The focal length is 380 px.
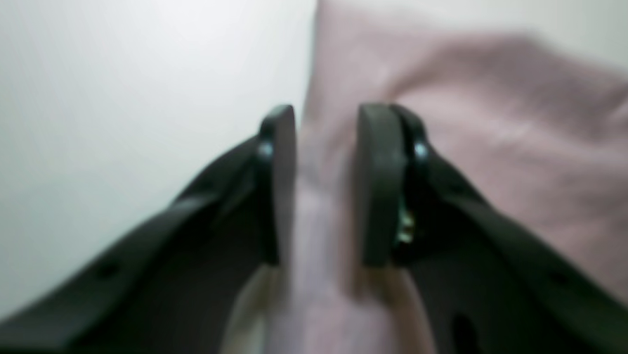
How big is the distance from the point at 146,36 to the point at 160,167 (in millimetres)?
46

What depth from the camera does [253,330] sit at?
0.425 feet

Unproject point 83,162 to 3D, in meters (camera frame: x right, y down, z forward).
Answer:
(-0.076, -0.005, 0.129)

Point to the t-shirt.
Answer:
[541,141]

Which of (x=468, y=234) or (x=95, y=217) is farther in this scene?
(x=95, y=217)

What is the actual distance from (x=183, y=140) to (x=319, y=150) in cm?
4.8

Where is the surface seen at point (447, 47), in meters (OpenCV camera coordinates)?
(0.054, -0.052, 0.147)

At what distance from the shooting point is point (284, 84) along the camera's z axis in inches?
5.53

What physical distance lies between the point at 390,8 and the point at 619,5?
0.419 ft

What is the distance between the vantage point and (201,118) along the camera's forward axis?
13.5 cm

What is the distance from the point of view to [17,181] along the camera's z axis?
12.5 centimetres

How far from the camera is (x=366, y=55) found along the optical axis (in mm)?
143

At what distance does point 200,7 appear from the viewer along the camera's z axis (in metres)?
0.136

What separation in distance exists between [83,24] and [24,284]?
86mm

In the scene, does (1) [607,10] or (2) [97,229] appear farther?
(1) [607,10]

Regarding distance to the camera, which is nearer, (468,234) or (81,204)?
(468,234)

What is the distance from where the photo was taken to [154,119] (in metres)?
0.132

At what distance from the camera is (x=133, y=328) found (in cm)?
5.9
